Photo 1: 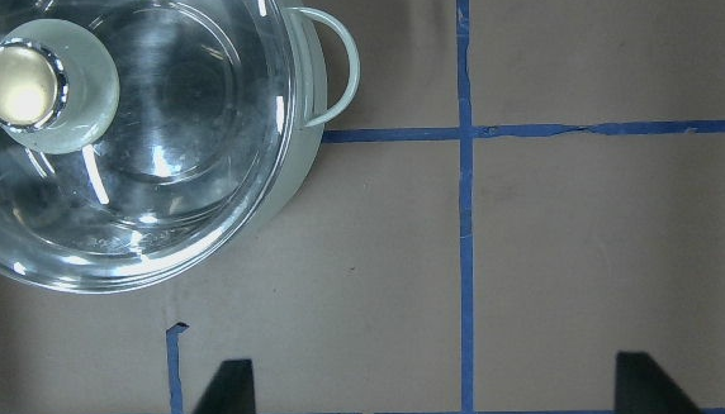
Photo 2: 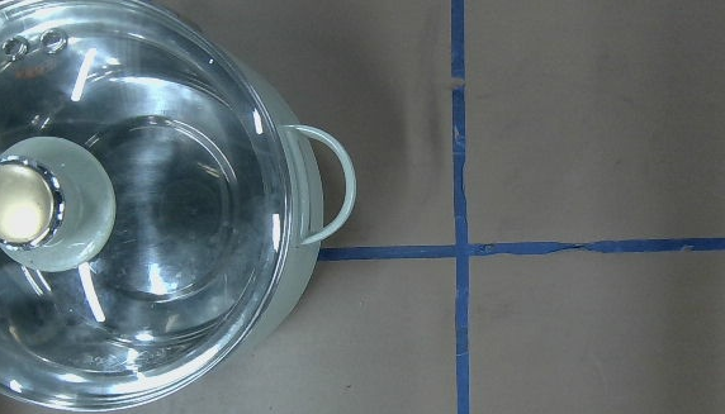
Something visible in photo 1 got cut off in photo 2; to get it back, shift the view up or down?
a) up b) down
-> b
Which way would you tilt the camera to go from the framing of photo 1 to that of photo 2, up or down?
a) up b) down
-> a
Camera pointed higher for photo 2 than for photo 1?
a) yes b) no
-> a
